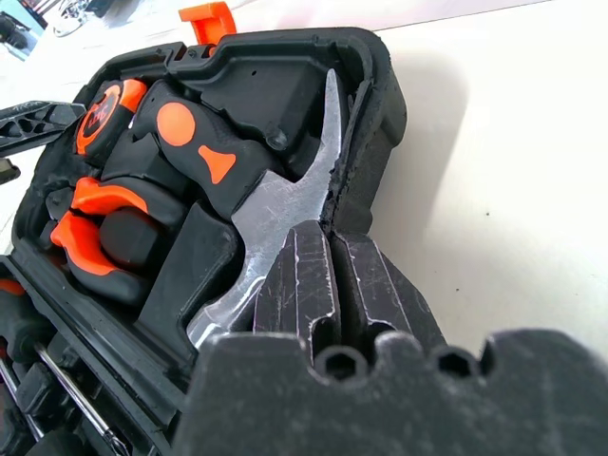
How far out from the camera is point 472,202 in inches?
4.83

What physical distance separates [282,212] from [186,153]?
68mm

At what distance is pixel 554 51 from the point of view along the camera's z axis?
12.9 centimetres

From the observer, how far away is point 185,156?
16.1cm

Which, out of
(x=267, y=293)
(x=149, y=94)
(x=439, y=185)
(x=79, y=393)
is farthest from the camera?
(x=149, y=94)

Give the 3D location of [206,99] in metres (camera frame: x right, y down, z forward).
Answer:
(-0.043, -0.058, 0.174)

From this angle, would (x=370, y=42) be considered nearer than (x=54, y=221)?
Yes

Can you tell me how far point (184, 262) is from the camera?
14.6cm

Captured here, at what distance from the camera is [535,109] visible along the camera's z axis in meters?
0.12

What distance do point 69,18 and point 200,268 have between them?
1.907 feet

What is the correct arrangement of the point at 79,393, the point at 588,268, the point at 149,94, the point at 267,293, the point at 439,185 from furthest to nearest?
the point at 149,94
the point at 79,393
the point at 439,185
the point at 588,268
the point at 267,293

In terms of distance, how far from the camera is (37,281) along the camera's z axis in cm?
18.7

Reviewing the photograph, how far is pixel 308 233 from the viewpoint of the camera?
92 millimetres

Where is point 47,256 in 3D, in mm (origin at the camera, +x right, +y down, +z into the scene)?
(-129, 16, 190)

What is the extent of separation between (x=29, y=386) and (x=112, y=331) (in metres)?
0.08

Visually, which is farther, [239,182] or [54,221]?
[54,221]

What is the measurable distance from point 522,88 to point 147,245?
15.9cm

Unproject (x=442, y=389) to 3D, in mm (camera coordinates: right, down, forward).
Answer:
(17, 20, 45)

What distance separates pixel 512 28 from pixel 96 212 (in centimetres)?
20.5

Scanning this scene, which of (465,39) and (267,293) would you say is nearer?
(267,293)

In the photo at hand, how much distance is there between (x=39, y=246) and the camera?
206mm

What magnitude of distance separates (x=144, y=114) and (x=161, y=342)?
124 millimetres

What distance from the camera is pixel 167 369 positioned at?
0.388ft
